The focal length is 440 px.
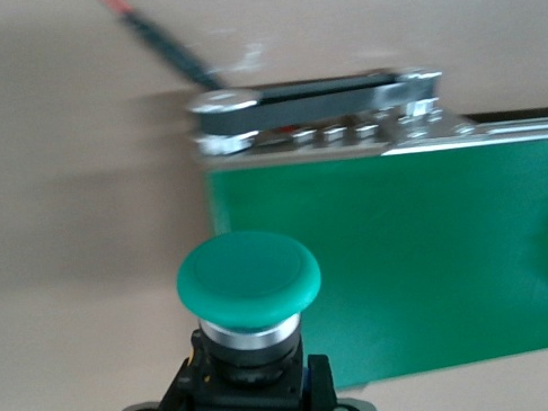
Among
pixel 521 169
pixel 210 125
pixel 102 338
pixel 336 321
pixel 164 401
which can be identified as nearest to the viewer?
pixel 164 401

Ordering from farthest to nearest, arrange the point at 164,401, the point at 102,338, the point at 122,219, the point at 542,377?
the point at 542,377 → the point at 102,338 → the point at 122,219 → the point at 164,401

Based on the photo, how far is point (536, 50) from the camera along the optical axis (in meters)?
0.258

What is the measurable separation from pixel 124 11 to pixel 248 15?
6.0cm

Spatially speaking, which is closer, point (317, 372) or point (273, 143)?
point (317, 372)

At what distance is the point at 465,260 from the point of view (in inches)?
9.10

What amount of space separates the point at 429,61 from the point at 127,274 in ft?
0.730

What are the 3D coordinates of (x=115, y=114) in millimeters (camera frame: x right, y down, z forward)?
(-83, -48, 232)

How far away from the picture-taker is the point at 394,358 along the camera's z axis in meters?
0.254

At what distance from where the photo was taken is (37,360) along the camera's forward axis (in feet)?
0.966

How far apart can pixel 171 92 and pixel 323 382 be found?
16.5 centimetres

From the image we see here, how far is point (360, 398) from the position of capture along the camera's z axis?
375 mm

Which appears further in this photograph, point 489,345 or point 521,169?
point 489,345

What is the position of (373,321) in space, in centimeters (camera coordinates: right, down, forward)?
(5.5, 6.4, 23.9)

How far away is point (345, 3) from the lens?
0.745 ft

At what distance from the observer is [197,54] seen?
8.87 inches

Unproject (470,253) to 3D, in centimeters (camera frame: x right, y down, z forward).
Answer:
(10.5, 2.6, 23.0)

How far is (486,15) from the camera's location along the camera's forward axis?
24.3 centimetres

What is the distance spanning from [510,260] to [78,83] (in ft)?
0.811

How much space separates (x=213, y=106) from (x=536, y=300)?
219 millimetres

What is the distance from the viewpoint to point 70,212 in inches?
9.91

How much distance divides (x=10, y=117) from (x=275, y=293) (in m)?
0.185

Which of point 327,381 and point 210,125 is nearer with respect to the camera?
point 327,381
